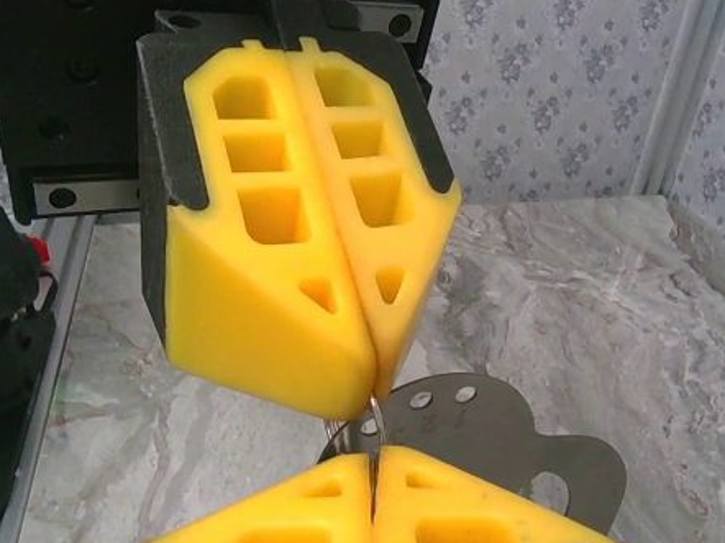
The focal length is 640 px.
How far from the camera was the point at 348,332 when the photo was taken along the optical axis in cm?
9.2

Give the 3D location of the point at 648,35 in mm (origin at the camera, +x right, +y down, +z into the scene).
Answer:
(355, -293, 775)

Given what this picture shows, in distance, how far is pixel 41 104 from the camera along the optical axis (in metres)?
0.129

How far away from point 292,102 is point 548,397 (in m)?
0.445

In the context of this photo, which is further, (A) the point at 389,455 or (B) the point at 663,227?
(B) the point at 663,227

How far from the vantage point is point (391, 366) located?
9.5cm

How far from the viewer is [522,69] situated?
0.764 m

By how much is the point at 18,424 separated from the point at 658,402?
1.559 ft

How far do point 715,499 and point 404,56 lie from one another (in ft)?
1.418

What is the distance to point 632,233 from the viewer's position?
2.451 ft

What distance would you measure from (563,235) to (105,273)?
49.3cm

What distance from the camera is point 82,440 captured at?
44.4 cm

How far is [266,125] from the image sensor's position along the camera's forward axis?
0.349 feet

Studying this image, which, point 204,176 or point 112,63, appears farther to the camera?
point 112,63

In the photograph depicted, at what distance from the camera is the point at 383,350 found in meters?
0.094

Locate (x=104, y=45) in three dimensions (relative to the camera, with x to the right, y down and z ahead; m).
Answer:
(-0.051, -0.044, 0.123)

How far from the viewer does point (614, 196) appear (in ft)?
2.955

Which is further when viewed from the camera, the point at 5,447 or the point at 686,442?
the point at 686,442

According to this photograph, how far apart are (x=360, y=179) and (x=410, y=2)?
7.4 cm

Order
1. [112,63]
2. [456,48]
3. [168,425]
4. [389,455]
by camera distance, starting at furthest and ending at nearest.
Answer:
[456,48] > [168,425] > [112,63] > [389,455]

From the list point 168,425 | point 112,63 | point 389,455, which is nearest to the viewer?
point 389,455

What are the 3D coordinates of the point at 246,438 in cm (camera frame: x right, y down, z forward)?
(-8.1, 11.7, 45.5)

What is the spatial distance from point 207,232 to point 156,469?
379 millimetres
